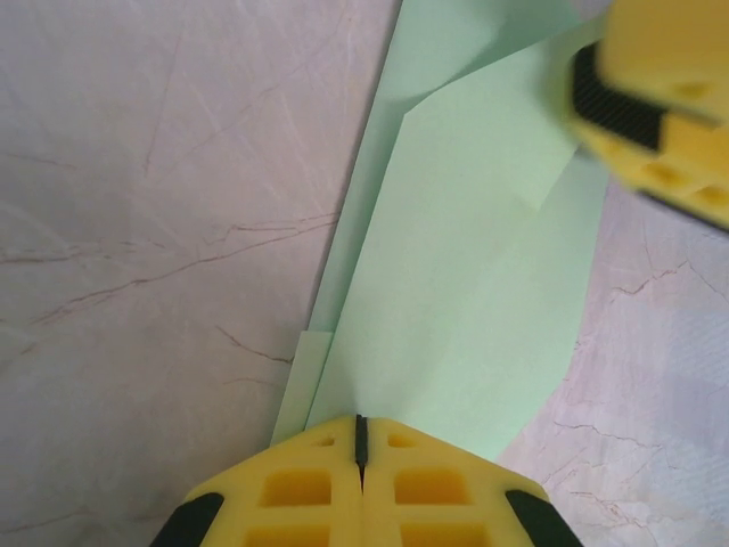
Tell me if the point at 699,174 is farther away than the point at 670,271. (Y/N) N
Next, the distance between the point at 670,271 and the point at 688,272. Approximately 0.021 meters
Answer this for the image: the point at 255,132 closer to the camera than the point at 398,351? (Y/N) Y
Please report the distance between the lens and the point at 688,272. Approximately 0.199 meters
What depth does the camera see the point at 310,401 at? Approximately 0.088 meters
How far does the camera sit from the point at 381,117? Approximately 0.091 meters
